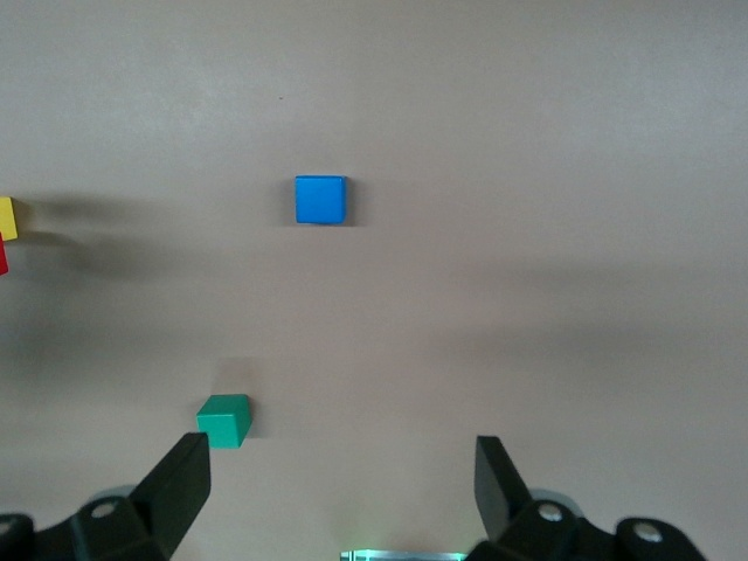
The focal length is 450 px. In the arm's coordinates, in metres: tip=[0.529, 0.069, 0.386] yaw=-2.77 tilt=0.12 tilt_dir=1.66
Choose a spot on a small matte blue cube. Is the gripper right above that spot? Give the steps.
Small matte blue cube: pixel (320, 193)
Spot straight below the gripper: (375, 258)
Gap right in the image ≈ -0.056 m
Gap up in the image ≈ 0.080 m
Image right, in the arm's axes = (cos(yaw), sin(yaw)) = (cos(-2.77), sin(-2.77)) = (-0.932, -0.363)
Image up, in the arm's axes = (-sin(yaw), cos(yaw)) = (0.363, -0.932)
Move = gap right × image right + gap up × image up = -0.056 × (-0.932, -0.363) + 0.080 × (0.363, -0.932) = (0.081, -0.054) m
Goal = tip + move = (0.529, 0.069) + (0.081, -0.054) = (0.610, 0.015) m
Length of the move = √(0.081² + (-0.054)²) = 0.097 m
Lined up (within 0.02 m)? 0.097 ≥ 0.02, so no
